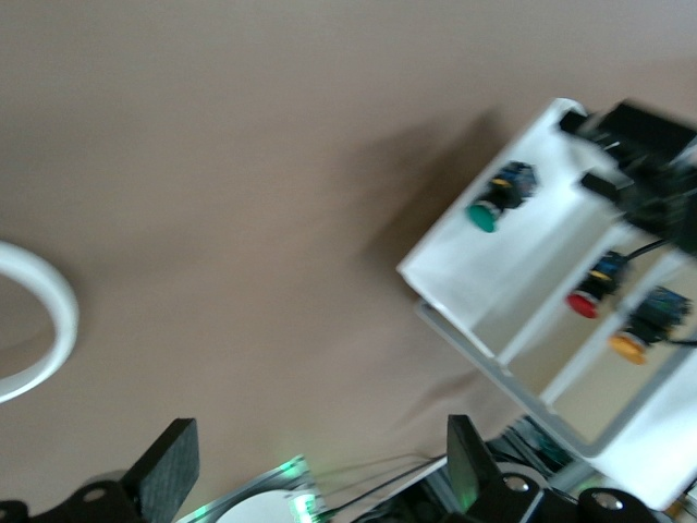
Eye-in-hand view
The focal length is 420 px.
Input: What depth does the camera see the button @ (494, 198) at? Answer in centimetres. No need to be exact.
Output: approximately 46 cm
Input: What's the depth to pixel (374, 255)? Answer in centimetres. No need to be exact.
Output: approximately 54 cm
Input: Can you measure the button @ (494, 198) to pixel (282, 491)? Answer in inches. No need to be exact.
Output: approximately 21 in
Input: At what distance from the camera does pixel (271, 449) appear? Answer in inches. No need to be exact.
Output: approximately 24 in
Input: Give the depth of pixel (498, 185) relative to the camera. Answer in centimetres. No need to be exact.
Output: approximately 45 cm
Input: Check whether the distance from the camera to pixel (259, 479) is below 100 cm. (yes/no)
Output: yes
